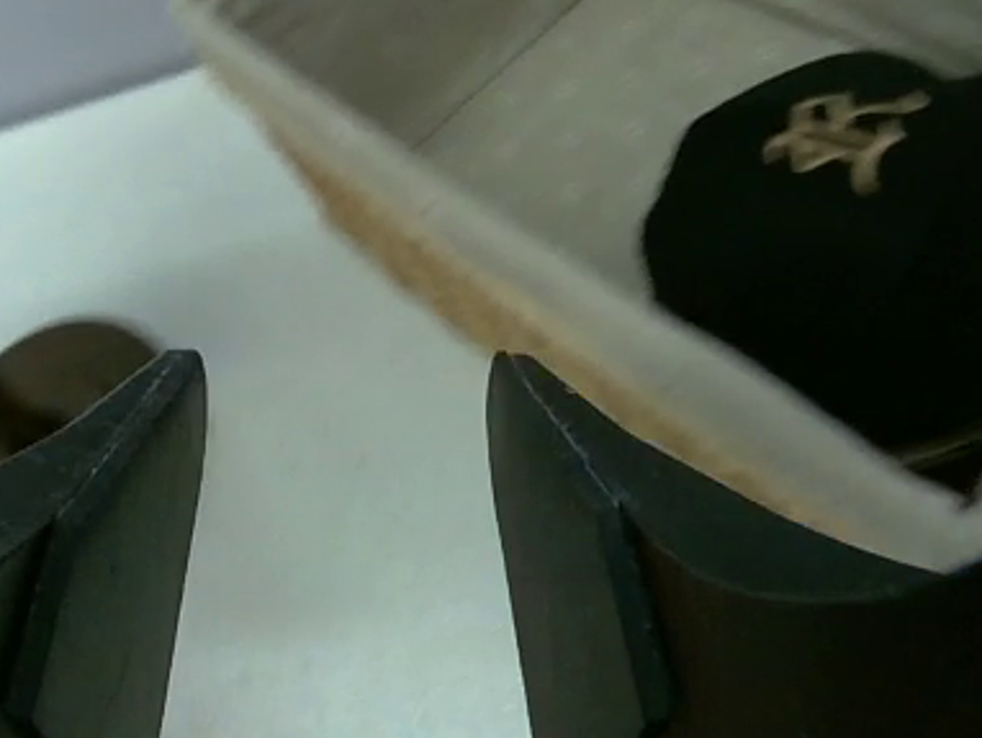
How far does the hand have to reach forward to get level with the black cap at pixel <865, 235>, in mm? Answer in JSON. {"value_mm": 124}
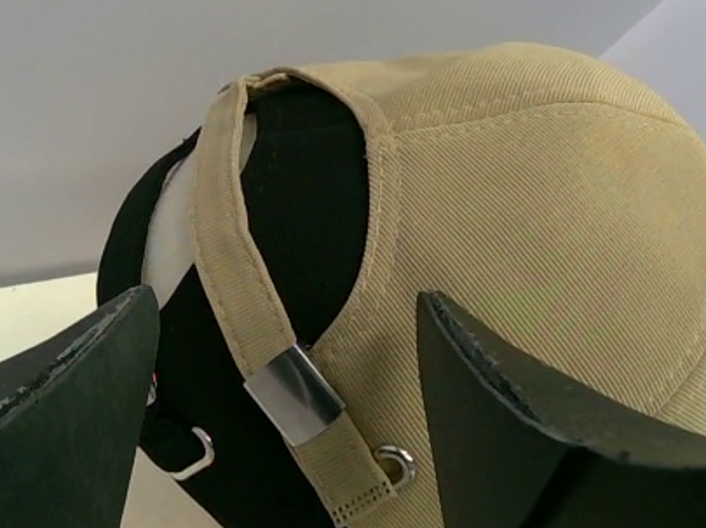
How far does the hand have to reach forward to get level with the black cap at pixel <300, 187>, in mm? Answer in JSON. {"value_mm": 29}
